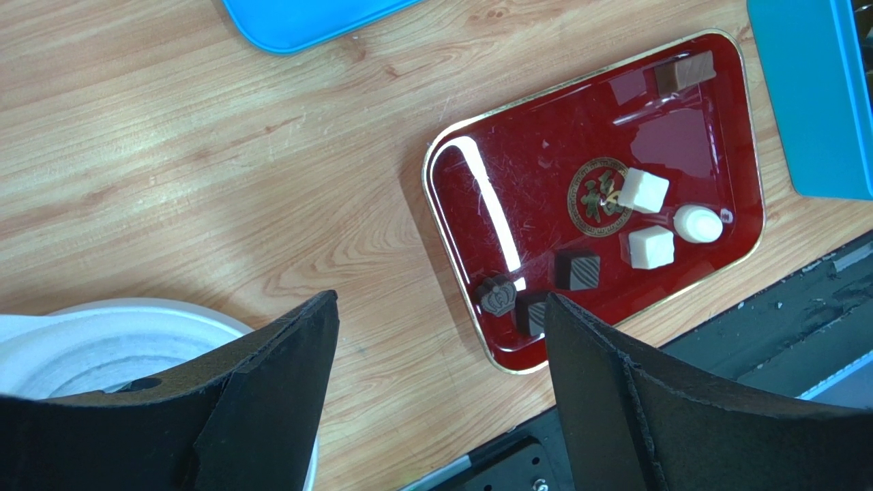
Q1. Locate the glossy red tray seen at (x=510, y=161) first; is the white cube seen at (x=650, y=241) on its left or right side in the image?
A1. Right

Q2. If you start at the white cube seen at (x=650, y=241) and move toward the glossy red tray seen at (x=510, y=161) in the picture, do you go down or up?
A2. Up

